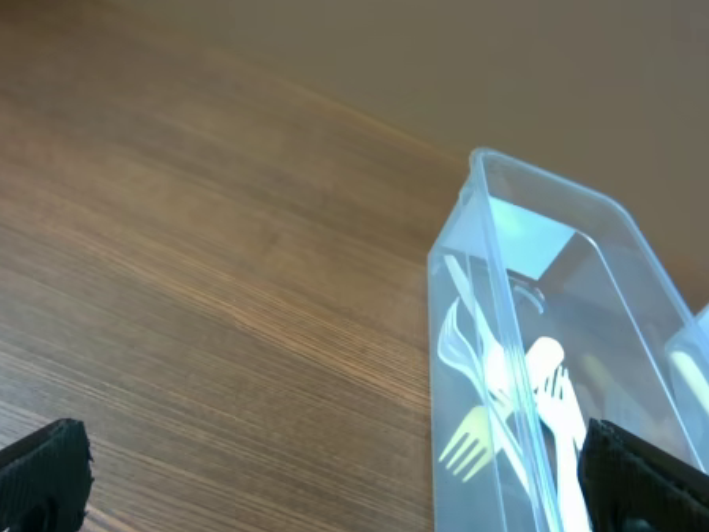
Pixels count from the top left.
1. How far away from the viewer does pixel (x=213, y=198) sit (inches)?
Roughly 15.2 inches from the viewpoint.
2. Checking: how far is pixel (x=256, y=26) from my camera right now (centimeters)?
Its depth is about 57.9 centimeters.
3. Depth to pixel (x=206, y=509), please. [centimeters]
Its depth is about 22.3 centimeters.
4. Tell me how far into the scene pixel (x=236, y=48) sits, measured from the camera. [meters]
0.598 meters.
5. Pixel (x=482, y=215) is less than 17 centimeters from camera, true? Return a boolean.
false
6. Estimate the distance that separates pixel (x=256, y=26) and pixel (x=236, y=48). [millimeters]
Roughly 38 millimeters in a straight line.
